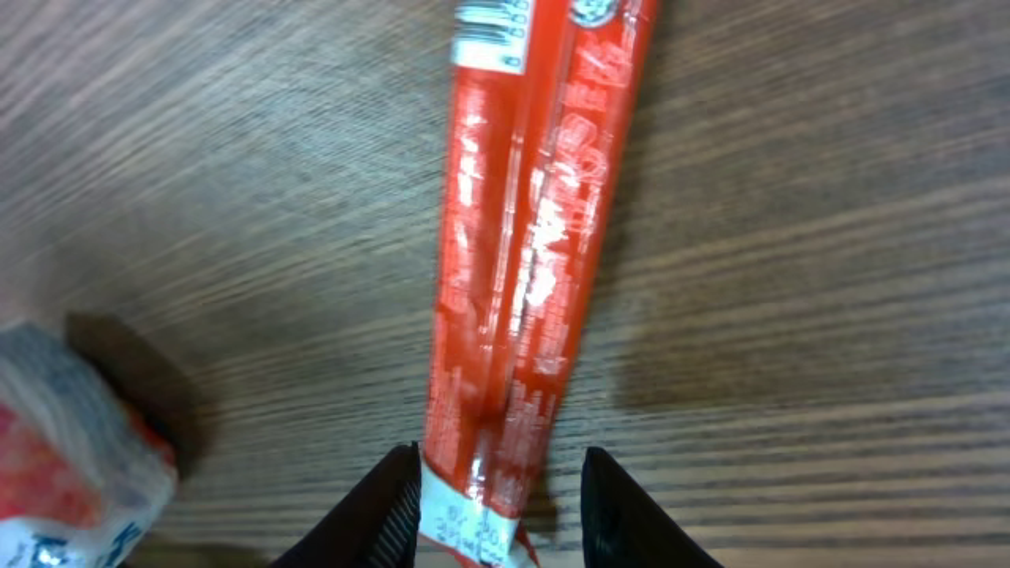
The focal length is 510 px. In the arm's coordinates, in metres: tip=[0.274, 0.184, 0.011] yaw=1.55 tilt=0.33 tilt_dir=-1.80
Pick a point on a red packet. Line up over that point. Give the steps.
Red packet: at (548, 54)
Going straight down, the gripper lands at: (513, 440)
Error right in the picture: about 0.004 m
Error up in the picture: about 0.071 m
Picture right, in the arm's axes = (cos(yaw), sin(yaw)) = (cos(1.55), sin(1.55)) = (0.021, 1.000)
Picture up, in the arm's axes = (-sin(yaw), cos(yaw)) = (-1.000, 0.021)
Move = error right * picture right + error up * picture up = 0.004 * (0.021, 1.000) + 0.071 * (-1.000, 0.021) = (-0.071, 0.005) m
Goal = tip + move = (0.274, 0.184) + (-0.071, 0.005) = (0.203, 0.189) m
Distance to move = sqrt((-0.071)^2 + 0.005^2) = 0.071 m
Lined up to begin with (within 0.02 m)? 0.071 >= 0.02, so no
